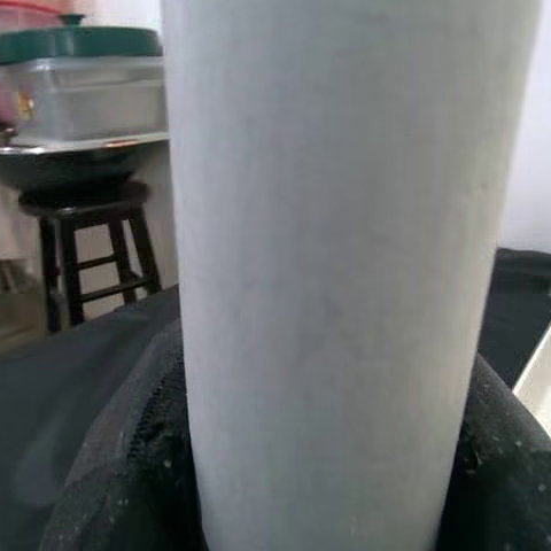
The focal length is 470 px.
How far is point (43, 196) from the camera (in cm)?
81.7
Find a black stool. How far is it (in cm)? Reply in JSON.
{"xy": [64, 212], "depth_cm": 78.5}
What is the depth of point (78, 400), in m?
0.330
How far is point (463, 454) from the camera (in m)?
0.061
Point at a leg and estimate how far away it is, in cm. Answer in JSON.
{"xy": [140, 234], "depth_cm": 91.0}
